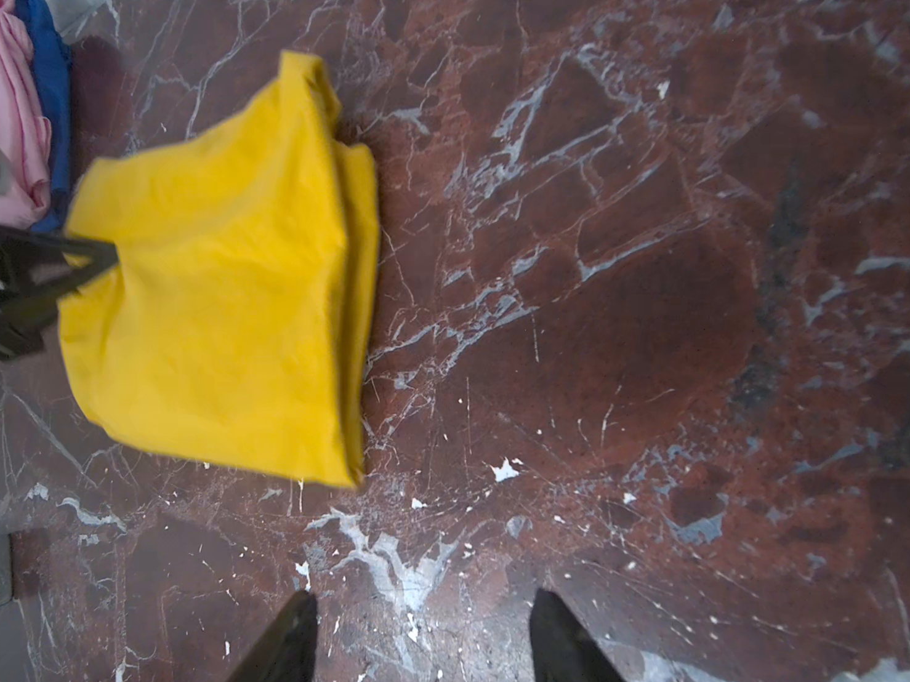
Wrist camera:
Q: Is the cloth seen at column 214, row 340 to the gripper's left or to its right?
A: left
Q: distance from camera to the cloth seen at column 214, row 340 in centimetres?
A: 25.3
